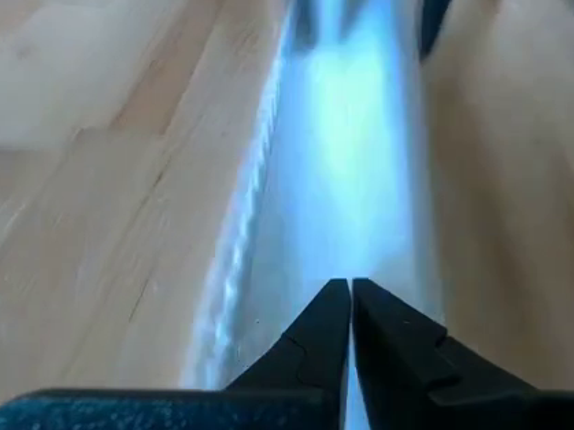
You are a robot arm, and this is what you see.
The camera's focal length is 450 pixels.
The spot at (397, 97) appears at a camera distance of 11 inches.
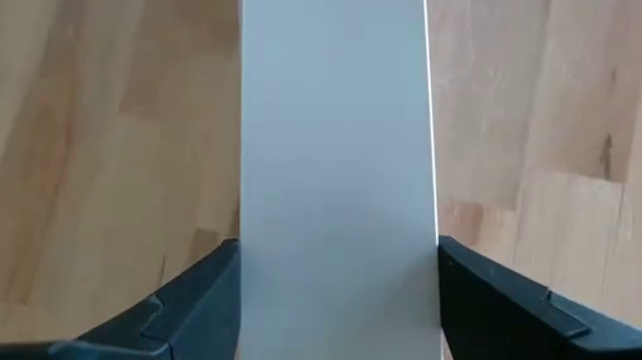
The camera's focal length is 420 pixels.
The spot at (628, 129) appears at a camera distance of 7 inches.
